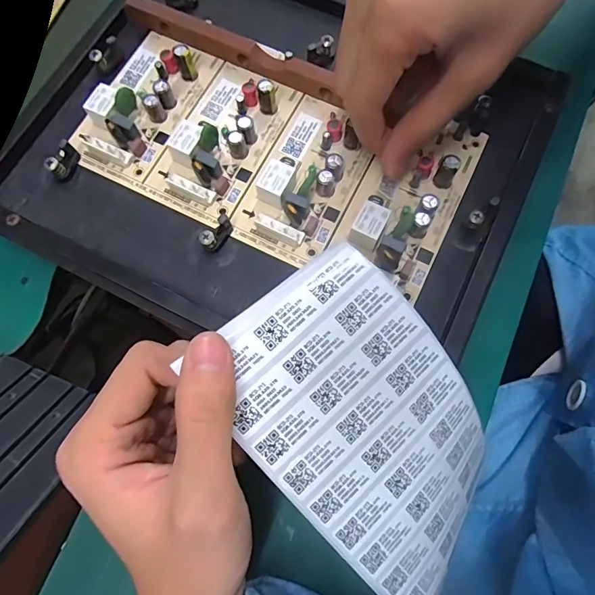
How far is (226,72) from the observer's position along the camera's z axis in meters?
0.257

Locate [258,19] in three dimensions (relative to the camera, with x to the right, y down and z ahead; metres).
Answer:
(-0.027, -0.194, 0.286)

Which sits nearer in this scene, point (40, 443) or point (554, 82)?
point (40, 443)

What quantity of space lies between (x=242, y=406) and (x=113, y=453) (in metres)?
0.050

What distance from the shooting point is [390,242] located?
0.701 ft

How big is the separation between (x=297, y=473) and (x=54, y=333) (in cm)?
17.0

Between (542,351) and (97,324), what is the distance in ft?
1.149

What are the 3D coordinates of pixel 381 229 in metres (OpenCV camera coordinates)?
(0.043, -0.035, 0.211)

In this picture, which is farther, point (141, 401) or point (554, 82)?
point (554, 82)

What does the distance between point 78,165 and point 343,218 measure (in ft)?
0.517

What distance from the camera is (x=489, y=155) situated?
9.56 inches

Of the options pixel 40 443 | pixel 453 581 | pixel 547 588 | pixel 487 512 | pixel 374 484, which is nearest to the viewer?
pixel 374 484

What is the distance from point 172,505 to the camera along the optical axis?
5.53 inches

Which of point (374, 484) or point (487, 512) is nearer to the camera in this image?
point (374, 484)

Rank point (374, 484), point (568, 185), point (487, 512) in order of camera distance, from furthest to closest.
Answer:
point (568, 185) > point (487, 512) > point (374, 484)

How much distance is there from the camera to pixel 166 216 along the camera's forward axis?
232mm

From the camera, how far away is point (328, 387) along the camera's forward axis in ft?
0.572

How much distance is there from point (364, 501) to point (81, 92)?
0.281 meters

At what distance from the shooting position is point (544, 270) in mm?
378

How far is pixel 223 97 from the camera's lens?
0.251 metres

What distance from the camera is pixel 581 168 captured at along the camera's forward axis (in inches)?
41.40

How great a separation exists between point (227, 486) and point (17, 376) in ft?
0.503

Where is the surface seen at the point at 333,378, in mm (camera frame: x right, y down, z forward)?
(15, 35, 175)
